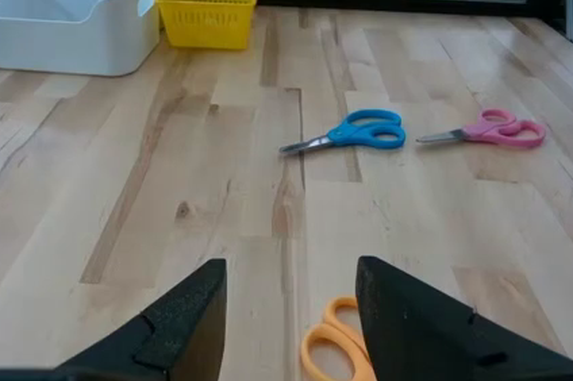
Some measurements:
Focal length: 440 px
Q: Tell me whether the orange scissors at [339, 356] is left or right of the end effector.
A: right
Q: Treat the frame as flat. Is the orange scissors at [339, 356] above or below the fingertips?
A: below
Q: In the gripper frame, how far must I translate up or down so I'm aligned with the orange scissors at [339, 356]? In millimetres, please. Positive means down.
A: 95
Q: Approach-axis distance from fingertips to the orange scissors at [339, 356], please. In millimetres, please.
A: 85
